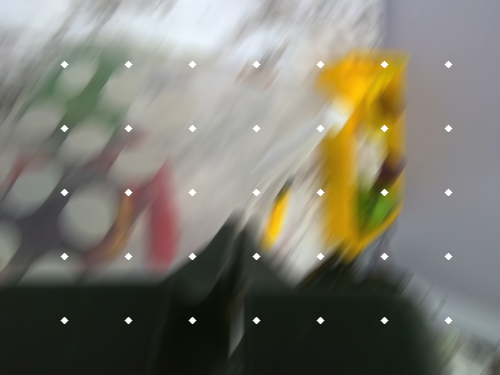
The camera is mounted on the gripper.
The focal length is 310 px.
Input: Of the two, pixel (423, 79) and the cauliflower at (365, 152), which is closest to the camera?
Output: the cauliflower at (365, 152)
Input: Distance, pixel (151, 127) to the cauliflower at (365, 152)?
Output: 45.5 centimeters
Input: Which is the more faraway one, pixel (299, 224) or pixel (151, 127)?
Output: pixel (299, 224)
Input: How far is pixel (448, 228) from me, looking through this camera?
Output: 77.9 centimeters
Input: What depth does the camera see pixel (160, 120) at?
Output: 20.5 centimeters
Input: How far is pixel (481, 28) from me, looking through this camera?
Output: 61.4 centimeters
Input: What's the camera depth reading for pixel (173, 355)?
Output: 4.1 centimeters
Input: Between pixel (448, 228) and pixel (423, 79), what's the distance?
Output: 38.0 centimeters
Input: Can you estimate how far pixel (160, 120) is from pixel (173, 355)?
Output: 18.5 centimeters
